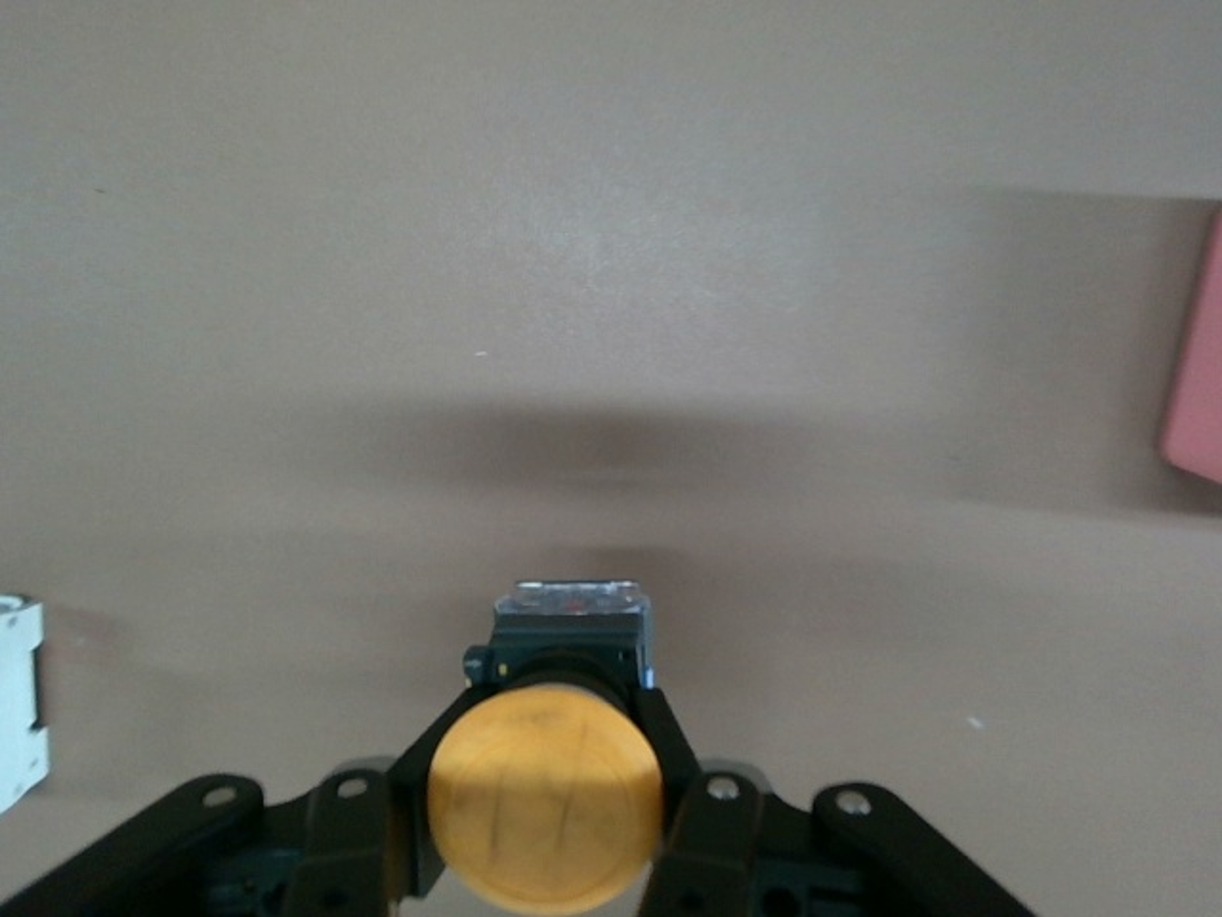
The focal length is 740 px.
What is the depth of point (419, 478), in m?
0.28
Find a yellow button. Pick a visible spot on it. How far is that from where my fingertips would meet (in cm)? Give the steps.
Where the fingertips would meet: pixel (567, 730), depth ≈ 16.4 cm
Yellow button: pixel (545, 778), depth ≈ 11.7 cm
Forward = object depth − fingertip depth = 11.7 − 16.4 = -4.7 cm
Right of the fingertips ≈ 0.0 cm
Down from the fingertips ≈ -0.9 cm
Distance = √(forward² + right² + down²) = √((-4.7)² + 0.0² + (-0.9)²) = 4.8 cm
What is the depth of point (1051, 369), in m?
0.27
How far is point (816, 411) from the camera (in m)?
0.27
